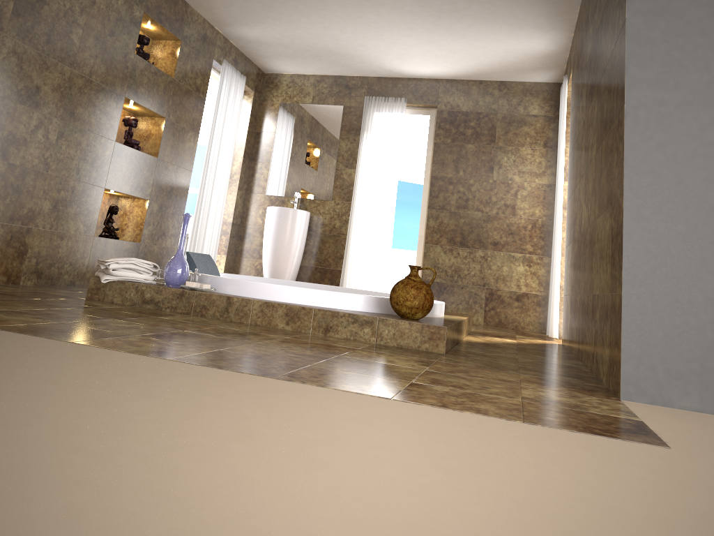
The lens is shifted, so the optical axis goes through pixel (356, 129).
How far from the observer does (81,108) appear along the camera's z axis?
4.19m

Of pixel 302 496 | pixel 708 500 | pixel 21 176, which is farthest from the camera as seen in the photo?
pixel 21 176

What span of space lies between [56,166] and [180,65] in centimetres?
164

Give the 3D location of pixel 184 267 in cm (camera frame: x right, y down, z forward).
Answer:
(-95, 76, 332)

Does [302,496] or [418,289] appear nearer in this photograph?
[302,496]

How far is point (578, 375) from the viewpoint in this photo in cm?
262

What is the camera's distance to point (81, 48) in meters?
4.17

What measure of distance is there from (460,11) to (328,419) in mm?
4087

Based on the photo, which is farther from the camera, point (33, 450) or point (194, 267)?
point (194, 267)

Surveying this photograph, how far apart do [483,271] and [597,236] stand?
3.17 m

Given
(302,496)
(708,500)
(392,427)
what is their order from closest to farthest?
(302,496), (708,500), (392,427)

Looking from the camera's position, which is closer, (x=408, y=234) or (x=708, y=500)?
(x=708, y=500)

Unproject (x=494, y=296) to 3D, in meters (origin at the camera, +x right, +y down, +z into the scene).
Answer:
(1.33, 1.63, 5.86)

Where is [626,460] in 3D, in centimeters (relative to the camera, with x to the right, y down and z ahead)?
(55, 68, 124)

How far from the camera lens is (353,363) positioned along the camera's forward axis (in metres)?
2.13

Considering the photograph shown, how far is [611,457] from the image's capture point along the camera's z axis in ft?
4.11

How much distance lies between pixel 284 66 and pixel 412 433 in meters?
5.80

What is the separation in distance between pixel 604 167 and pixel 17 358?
2407 millimetres

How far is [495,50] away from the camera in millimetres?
5639

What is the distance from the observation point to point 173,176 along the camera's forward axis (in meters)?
5.35

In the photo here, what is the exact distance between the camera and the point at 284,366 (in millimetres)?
1880

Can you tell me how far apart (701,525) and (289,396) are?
883 mm

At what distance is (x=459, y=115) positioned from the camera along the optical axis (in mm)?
6418
